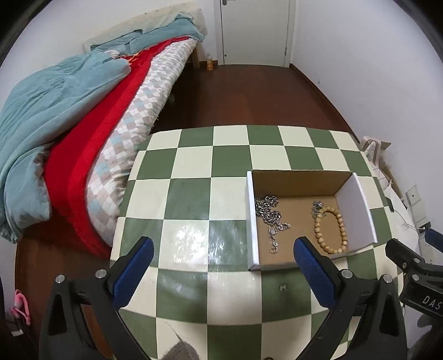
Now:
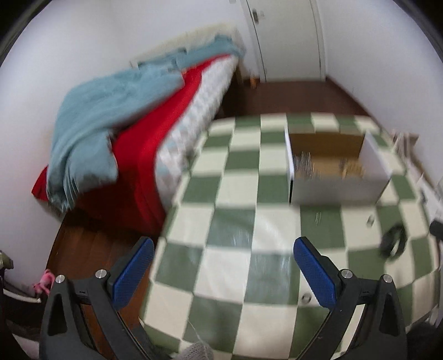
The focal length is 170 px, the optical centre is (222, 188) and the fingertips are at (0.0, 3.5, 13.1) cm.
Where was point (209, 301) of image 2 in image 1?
out of view
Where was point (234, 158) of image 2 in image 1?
[178, 191]
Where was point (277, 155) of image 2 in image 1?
[232, 184]
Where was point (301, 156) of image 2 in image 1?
[265, 200]
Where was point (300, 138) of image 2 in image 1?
[267, 176]
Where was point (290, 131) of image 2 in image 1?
[253, 167]
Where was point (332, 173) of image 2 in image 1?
[302, 220]
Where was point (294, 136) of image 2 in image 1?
[258, 173]
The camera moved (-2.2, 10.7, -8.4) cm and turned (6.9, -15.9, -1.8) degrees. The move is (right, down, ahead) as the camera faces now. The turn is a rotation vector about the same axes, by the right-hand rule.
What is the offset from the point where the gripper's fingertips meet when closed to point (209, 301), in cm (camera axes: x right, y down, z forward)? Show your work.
Same point in image 1: out of view, so can't triangulate
Estimated depth ≈ 20.0 cm
Right of the camera ≈ -1.8 cm
Down from the camera ≈ 15.8 cm
Offset = (right, down, depth) − fingertips = (-1.8, 15.8, 20.0) − (0.0, 3.5, 13.1) = (-1.8, 12.3, 6.9) cm
Between the fingers? no
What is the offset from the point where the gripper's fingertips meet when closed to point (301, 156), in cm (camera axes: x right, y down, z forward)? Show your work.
Same point in image 1: (265, 200)
Lens distortion: small
With the camera's turn undone = (265, 200) rotated by (-6.9, 15.9, 1.8) degrees = (321, 226)
Shift in y = 226 − 156 = 70 px
Pixels from centre = 226 − 188 = 38 px
Depth = (focal length × move down − pixels from centre × move ahead) ÷ shift = (170 × 10.7 − 38 × (-8.4)) ÷ 70 = (1819 − (-319.2)) ÷ 70 = 2138.2 ÷ 70 = 30.5 cm
Right of the camera ≈ 15.3 cm
Down from the camera ≈ -6.2 cm
Offset = (right, down, depth) − fingertips = (15.3, -6.2, 30.5) − (0.0, 3.5, 13.1) = (15.3, -9.7, 17.4) cm
Between the fingers? no
